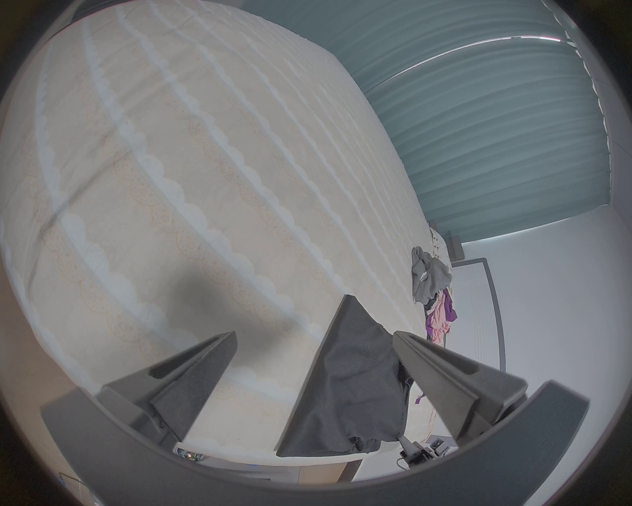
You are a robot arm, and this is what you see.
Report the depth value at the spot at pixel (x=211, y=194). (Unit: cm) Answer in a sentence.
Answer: The camera sees the spot at pixel (x=211, y=194) at a depth of 13.2 centimeters.
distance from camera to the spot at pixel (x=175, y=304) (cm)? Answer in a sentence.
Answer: Along the camera's viewing axis, the spot at pixel (x=175, y=304) is 9.9 centimeters out.
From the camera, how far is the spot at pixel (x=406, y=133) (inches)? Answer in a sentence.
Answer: The range from the camera to the spot at pixel (x=406, y=133) is 43.3 inches.
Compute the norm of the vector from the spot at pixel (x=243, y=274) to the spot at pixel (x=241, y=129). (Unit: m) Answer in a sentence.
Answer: The straight-line distance between the spot at pixel (x=243, y=274) and the spot at pixel (x=241, y=129) is 0.164 meters.
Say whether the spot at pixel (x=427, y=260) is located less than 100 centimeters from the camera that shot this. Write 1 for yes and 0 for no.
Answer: 1
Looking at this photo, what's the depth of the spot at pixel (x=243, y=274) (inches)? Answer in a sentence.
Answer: The z-distance from the camera to the spot at pixel (x=243, y=274) is 5.6 inches.
